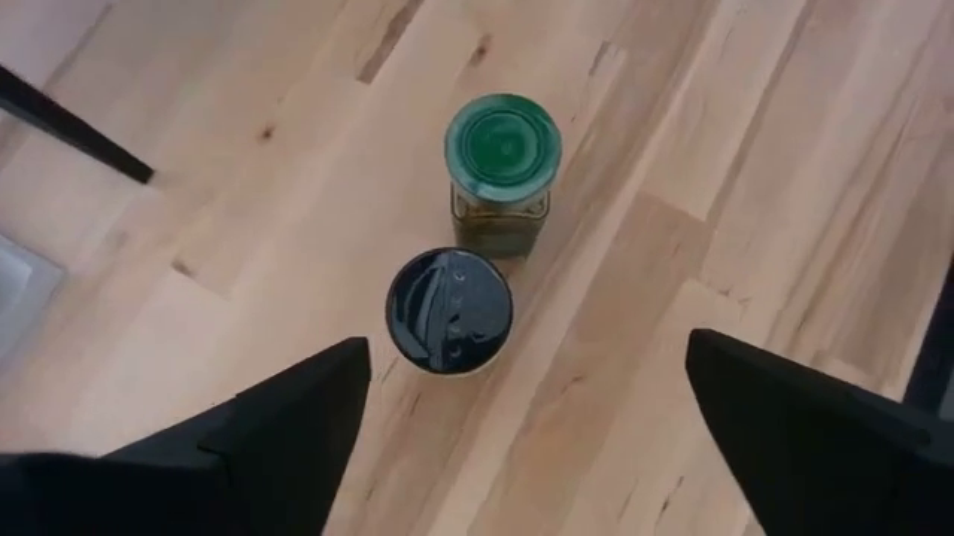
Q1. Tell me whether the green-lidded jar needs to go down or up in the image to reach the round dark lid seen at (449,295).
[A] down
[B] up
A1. A

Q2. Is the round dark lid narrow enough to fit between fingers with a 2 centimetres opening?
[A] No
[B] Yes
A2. A

